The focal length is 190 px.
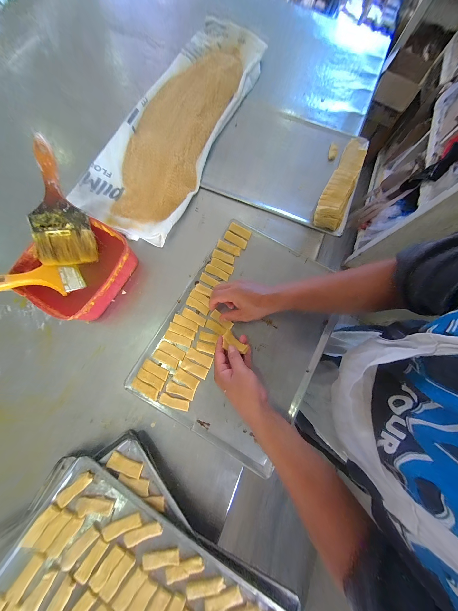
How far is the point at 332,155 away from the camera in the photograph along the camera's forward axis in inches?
21.55

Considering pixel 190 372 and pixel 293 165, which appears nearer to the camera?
pixel 190 372

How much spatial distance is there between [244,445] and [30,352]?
47.0cm

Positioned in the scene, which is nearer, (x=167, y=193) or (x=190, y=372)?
(x=190, y=372)

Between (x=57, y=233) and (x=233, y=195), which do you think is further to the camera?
(x=233, y=195)

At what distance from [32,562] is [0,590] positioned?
49 millimetres

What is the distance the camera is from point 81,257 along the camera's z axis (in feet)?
1.294

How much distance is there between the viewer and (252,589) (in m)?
0.304

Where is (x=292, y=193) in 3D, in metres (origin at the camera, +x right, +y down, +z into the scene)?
(0.172, -0.304, 0.526)

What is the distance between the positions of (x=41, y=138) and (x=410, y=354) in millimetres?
664

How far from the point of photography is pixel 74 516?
304mm

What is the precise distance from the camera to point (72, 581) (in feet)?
0.944

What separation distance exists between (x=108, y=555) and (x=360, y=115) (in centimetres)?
118.2

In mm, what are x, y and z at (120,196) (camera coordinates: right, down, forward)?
(-272, -272, 485)

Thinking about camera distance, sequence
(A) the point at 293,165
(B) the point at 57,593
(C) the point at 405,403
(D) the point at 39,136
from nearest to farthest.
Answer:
(C) the point at 405,403 → (B) the point at 57,593 → (D) the point at 39,136 → (A) the point at 293,165

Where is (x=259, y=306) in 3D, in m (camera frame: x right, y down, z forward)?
(0.057, 0.003, 0.360)

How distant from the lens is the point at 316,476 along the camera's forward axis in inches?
10.18

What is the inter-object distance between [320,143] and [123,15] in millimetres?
932

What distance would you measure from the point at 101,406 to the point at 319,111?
38.52 inches

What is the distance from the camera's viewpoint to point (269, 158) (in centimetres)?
54.5

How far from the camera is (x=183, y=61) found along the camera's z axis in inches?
24.28

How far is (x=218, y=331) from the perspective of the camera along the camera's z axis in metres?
0.419

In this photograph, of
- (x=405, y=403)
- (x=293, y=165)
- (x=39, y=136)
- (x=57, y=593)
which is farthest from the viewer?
(x=293, y=165)
